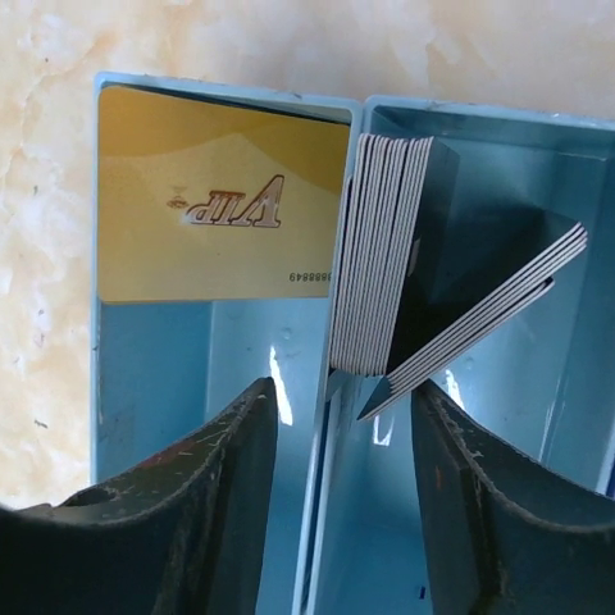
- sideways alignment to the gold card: left 34mm
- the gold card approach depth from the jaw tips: 48mm
